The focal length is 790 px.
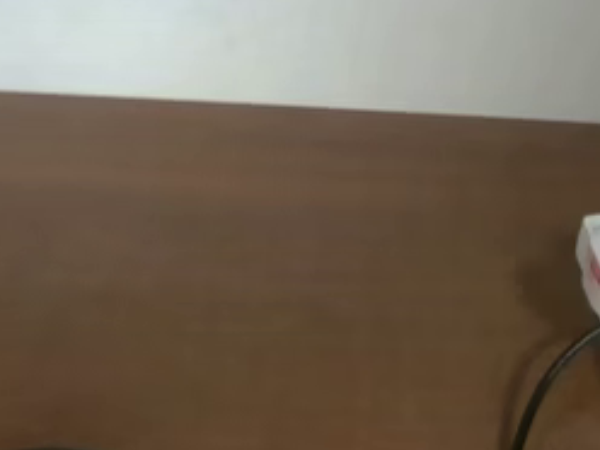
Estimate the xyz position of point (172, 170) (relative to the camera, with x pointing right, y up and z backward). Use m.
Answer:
(-0.085, 0.037, -0.529)

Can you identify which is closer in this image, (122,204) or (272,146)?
(122,204)

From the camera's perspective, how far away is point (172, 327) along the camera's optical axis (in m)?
0.39

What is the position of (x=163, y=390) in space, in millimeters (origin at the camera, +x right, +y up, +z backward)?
(-60, -73, -351)

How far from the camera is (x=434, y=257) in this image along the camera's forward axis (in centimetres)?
44.7

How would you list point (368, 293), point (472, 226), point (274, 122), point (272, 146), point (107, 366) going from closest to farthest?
point (107, 366) → point (368, 293) → point (472, 226) → point (272, 146) → point (274, 122)

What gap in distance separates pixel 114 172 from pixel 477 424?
0.30 metres

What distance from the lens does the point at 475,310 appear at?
405mm

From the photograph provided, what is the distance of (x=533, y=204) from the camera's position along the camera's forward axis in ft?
1.65

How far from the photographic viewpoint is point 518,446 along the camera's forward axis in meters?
0.32

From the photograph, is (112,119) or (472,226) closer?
(472,226)

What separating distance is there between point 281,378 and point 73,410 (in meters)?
0.09

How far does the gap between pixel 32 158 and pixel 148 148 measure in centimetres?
7.8

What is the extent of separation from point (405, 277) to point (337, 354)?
7.7 cm

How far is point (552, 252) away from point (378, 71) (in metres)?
0.22

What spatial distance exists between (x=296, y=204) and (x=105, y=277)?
0.13 metres

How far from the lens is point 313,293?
0.42m

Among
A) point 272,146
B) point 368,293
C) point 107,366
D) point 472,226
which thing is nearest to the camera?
point 107,366

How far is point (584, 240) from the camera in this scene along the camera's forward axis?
15.34 inches

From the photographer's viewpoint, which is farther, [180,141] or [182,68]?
[182,68]

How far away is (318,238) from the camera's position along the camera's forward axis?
1.514 ft

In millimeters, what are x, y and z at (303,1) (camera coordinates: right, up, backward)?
(3, 169, -586)

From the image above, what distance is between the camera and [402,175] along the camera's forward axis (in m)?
0.53
